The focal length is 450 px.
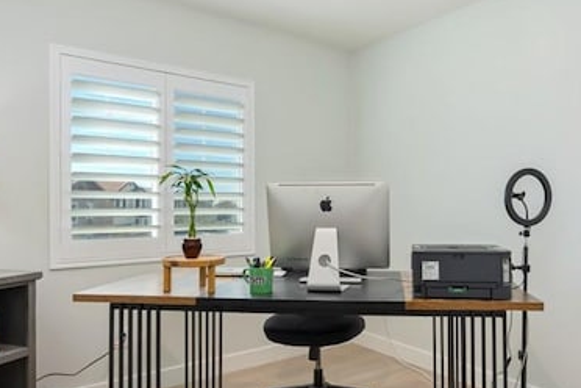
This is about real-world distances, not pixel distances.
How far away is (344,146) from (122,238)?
2.02m

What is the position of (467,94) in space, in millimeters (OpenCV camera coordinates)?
(1253, -695, 3004)

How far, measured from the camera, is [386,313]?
170cm

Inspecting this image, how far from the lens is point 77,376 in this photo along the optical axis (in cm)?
290

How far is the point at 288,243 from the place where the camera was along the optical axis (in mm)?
2225

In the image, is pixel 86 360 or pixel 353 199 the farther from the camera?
pixel 86 360

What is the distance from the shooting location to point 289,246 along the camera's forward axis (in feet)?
7.29

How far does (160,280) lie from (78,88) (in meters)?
1.38

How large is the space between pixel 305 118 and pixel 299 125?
0.10m

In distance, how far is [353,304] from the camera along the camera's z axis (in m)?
1.72

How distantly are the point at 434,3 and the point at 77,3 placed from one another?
7.51ft

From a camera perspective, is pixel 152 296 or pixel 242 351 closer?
pixel 152 296

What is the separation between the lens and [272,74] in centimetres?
369

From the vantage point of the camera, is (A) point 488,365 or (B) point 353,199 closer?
(B) point 353,199

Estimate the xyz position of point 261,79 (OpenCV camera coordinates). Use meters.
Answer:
(-0.20, -0.90, 3.64)

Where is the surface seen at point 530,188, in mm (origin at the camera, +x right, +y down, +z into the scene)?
(1465, -35, 2530)

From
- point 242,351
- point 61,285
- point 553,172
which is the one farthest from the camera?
point 242,351

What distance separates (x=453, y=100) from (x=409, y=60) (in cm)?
59

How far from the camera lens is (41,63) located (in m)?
2.88

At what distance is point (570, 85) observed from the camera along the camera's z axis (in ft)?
7.79

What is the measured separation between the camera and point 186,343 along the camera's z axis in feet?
9.32

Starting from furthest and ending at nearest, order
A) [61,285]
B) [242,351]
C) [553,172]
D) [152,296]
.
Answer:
[242,351] → [61,285] → [553,172] → [152,296]

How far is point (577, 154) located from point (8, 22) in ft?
10.8
